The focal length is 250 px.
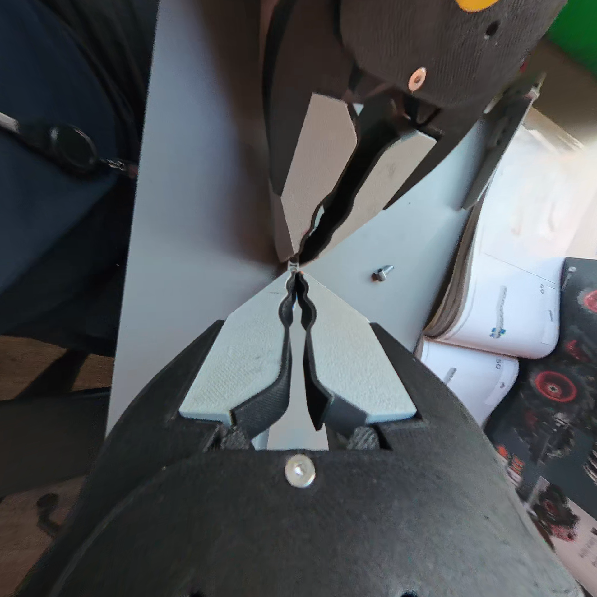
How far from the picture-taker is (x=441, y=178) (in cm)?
19.2

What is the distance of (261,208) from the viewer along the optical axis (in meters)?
0.166

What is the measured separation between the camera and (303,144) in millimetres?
96

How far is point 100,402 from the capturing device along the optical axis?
246mm

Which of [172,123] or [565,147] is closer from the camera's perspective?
[172,123]

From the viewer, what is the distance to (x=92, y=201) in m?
0.209

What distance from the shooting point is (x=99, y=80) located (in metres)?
0.240

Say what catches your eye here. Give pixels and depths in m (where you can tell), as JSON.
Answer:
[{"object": "dark box", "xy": [565, 387], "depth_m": 0.229}, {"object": "beam", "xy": [292, 266]}]

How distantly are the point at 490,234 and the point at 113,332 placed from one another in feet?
1.273

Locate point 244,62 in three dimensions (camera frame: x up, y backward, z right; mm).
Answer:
(134, -142, -31)

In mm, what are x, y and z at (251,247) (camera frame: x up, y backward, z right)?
(35, -171, -32)

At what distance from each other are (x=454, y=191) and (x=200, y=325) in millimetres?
220

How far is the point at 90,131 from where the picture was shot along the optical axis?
0.204 meters

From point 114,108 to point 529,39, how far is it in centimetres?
32.1

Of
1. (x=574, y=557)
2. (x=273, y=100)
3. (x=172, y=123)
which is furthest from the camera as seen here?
(x=574, y=557)

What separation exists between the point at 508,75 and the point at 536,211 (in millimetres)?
181

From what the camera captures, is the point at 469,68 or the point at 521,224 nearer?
the point at 469,68

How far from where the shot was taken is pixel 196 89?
140 millimetres
